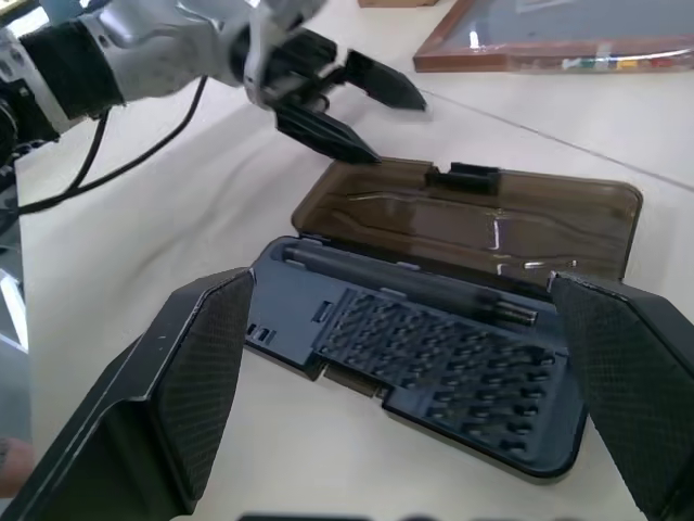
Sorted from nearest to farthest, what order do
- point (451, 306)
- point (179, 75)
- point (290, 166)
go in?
point (451, 306) < point (179, 75) < point (290, 166)

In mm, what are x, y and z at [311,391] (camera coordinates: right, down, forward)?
(-16, 71, 231)

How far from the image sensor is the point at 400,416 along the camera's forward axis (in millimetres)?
206

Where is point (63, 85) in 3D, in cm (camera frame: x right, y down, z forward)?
(-17.7, -11.1, 27.0)

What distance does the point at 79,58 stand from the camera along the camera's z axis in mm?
269

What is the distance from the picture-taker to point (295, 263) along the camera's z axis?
0.939 feet

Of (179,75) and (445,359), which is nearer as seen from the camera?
(445,359)

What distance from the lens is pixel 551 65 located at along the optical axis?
13.49 inches

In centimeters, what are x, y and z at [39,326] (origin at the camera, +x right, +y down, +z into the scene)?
(-25.2, 5.6, 35.4)

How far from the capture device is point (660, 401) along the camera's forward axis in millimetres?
65

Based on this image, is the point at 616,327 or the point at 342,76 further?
the point at 342,76

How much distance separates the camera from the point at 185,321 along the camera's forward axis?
7.0 cm

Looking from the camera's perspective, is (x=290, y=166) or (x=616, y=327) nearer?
(x=616, y=327)

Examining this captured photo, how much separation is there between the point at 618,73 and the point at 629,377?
0.334 metres

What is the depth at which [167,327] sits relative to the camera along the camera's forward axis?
69 mm

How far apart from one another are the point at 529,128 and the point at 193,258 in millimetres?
275

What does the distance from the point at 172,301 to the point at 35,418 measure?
0.971ft

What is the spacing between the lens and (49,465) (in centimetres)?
5.3

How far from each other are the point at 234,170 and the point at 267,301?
18.2cm

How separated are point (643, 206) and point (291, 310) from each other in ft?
0.687

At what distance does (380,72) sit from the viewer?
348mm

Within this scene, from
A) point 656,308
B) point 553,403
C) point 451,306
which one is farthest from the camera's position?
point 451,306

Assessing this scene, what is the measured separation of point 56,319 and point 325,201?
244 mm
